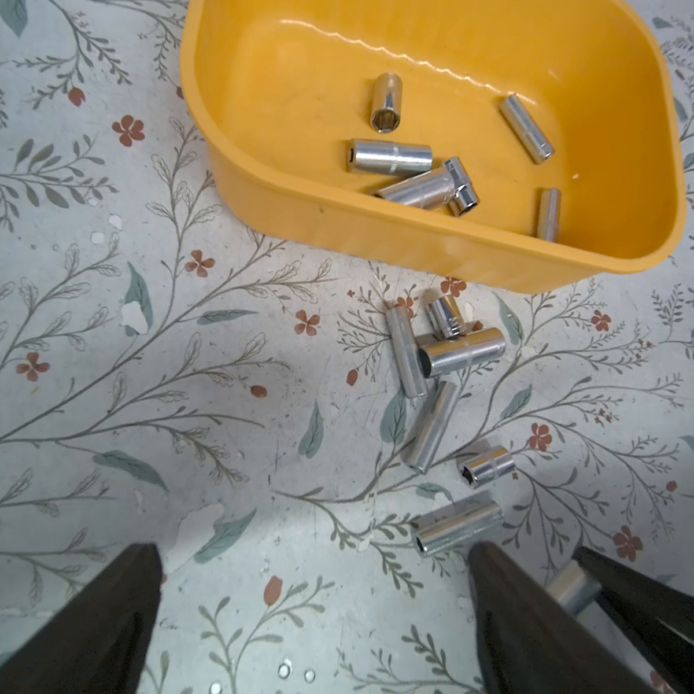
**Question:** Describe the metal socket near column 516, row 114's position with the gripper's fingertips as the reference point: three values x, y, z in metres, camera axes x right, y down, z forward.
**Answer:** (0.125, -0.190, 0.157)

